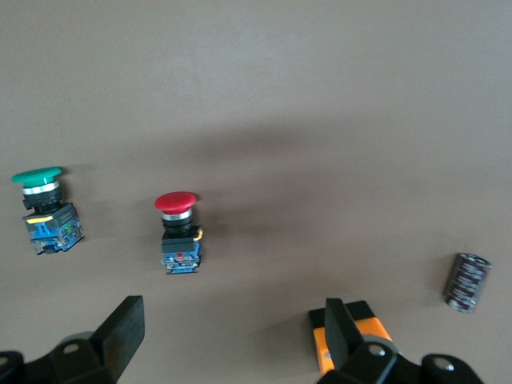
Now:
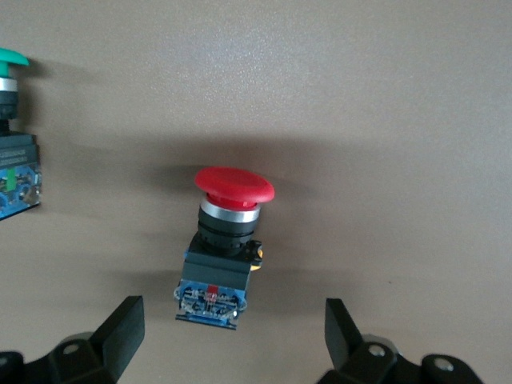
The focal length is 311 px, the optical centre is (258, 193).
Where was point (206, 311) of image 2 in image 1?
[180, 266]
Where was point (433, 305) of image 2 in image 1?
[308, 235]
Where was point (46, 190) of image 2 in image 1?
[84, 228]
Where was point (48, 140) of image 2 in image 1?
[79, 203]
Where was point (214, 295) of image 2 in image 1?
[181, 257]
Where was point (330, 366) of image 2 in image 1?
[265, 284]
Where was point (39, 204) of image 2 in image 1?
[83, 236]
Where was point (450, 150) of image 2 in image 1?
[283, 152]
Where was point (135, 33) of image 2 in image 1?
[106, 140]
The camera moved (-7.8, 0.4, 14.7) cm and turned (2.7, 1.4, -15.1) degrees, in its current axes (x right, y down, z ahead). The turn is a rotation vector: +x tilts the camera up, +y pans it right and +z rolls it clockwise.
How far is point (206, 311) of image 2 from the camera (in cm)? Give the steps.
Same point in image 1: (180, 266)
Lens distortion: small
Without the rotation = (180, 266) rotated by (-2.7, -1.4, 15.1) degrees = (152, 258)
Disparity in x = 152 - 206 = -54 px
Pixels from centre = 152 - 258 = -106 px
Depth = (focal length * move right - pixels from centre * move ahead) / disparity = (311 * (-7.8) - (-106) * 14.7) / (-54) = (-2425.8 - (-1558.2)) / (-54) = -867.6 / (-54) = 16.1 cm
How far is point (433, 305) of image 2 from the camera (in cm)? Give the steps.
Same point in image 1: (308, 235)
Lens distortion: small
Without the rotation = (308, 235) rotated by (-2.7, -1.4, 15.1) degrees = (286, 260)
Disparity in x = 286 - 433 = -147 px
Pixels from centre = 286 - 258 = 28 px
Depth = (focal length * move right - pixels from centre * move ahead) / disparity = (311 * (-7.8) - 28 * 14.7) / (-147) = (-2425.8 - 411.6) / (-147) = -2837.4 / (-147) = 19.3 cm
